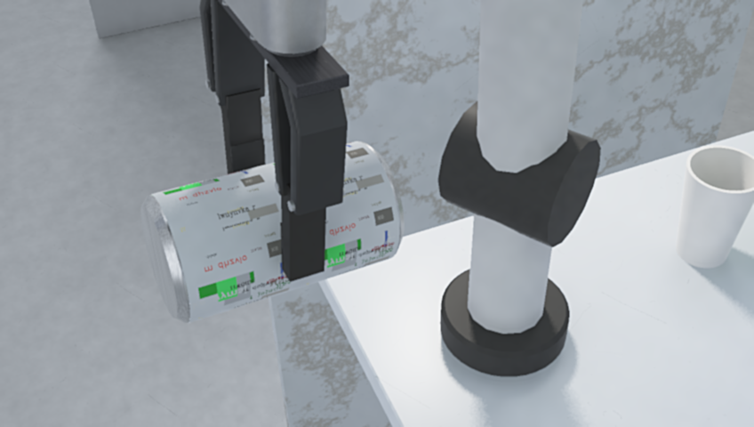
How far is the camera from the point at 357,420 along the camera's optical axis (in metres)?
1.53

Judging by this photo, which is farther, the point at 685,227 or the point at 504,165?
the point at 685,227

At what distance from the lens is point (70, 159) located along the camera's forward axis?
248.5 centimetres

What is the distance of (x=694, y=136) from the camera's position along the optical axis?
4.622 ft

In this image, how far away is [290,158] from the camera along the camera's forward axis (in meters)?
0.39

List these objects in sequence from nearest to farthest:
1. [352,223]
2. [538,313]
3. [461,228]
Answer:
[352,223] < [538,313] < [461,228]

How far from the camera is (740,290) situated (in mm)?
902

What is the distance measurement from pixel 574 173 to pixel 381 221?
28.9 cm

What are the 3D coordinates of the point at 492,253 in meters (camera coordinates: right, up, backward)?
(0.098, -0.034, -0.763)

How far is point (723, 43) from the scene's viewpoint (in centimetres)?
130.1

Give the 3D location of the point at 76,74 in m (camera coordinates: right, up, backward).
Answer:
(-0.943, 0.436, -2.812)

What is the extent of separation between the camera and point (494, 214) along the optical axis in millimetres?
723

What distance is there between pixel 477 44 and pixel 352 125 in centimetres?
18.6

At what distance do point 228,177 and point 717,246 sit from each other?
618mm

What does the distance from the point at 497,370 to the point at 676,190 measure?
1.145ft

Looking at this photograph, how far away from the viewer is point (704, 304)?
2.917ft

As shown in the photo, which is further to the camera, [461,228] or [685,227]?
[461,228]
